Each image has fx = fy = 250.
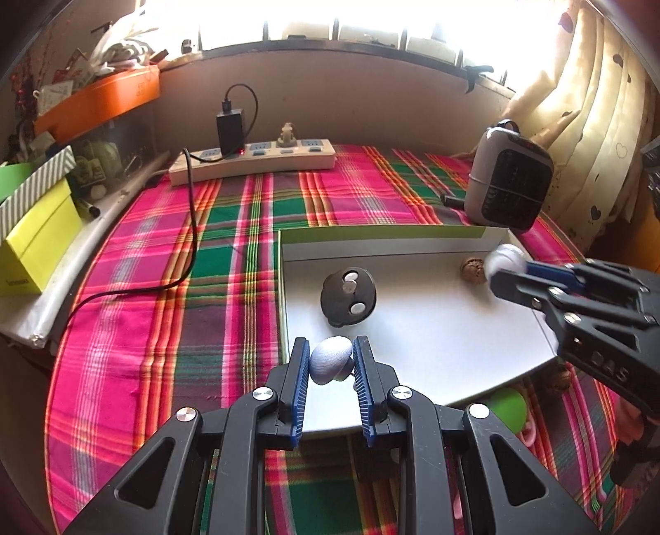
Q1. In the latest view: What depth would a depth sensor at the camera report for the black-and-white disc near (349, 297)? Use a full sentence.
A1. Relative to the camera, the black-and-white disc near (349, 297) sits at a depth of 6.7 inches.

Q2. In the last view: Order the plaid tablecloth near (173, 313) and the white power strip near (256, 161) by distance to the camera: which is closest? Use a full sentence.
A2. Of the plaid tablecloth near (173, 313) and the white power strip near (256, 161), the camera is closer to the plaid tablecloth.

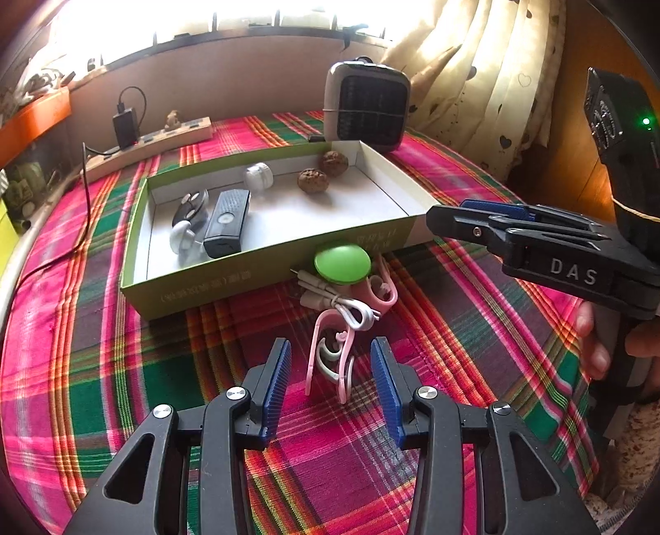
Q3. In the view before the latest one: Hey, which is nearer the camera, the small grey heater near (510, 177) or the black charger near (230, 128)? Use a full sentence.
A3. Of the small grey heater near (510, 177) and the black charger near (230, 128), the one in front from the camera's view is the small grey heater.

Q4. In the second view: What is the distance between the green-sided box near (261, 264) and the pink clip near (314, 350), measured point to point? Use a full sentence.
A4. The direct distance between the green-sided box near (261, 264) and the pink clip near (314, 350) works out to 2.3 inches.

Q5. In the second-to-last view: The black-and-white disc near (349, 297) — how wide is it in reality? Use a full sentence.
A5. For the black-and-white disc near (349, 297), the width is 1.5 inches.

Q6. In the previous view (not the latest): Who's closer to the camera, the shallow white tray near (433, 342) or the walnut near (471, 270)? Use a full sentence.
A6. Between the shallow white tray near (433, 342) and the walnut near (471, 270), the one that comes first in depth is the shallow white tray.

